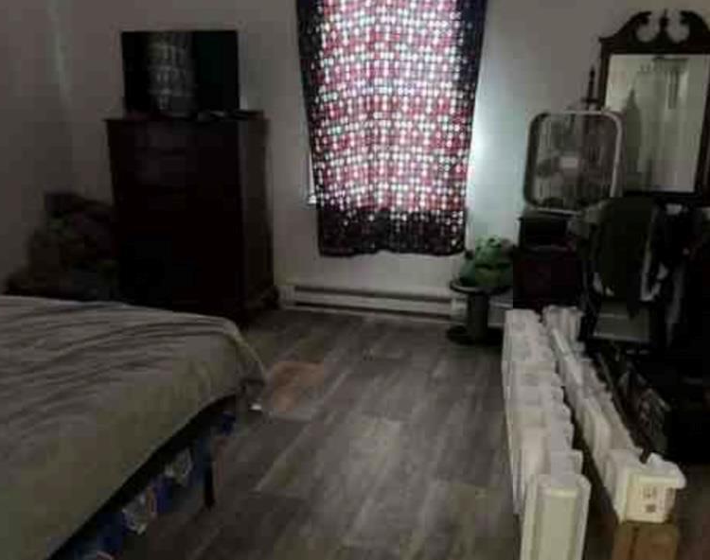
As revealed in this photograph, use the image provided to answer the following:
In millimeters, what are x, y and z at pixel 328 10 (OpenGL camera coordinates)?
(-152, 1510, -3819)

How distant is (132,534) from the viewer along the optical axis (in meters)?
1.87

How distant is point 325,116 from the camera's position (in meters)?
3.95

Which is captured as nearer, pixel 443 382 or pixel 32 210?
pixel 443 382

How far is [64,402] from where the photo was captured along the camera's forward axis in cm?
165

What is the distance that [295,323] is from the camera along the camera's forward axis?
4.13 m

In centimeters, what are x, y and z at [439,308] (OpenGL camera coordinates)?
(51, -17, -413)

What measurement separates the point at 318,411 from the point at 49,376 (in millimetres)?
1406

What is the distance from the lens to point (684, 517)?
234cm

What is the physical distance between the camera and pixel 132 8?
419cm

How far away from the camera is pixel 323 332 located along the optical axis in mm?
3973

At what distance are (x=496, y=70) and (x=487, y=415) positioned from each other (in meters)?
1.90

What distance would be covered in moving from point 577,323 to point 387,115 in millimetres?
1543

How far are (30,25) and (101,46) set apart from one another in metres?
0.42

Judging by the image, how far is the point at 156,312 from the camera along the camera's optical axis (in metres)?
2.31

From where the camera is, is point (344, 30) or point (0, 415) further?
point (344, 30)

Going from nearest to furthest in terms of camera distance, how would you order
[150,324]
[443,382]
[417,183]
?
1. [150,324]
2. [443,382]
3. [417,183]

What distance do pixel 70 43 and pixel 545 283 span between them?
330 centimetres

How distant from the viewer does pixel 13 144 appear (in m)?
4.03

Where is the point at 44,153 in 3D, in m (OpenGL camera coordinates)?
(-1.98, 0.80, -4.28)

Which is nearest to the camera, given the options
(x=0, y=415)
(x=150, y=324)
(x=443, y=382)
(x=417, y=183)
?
(x=0, y=415)

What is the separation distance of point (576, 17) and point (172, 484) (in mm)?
3042
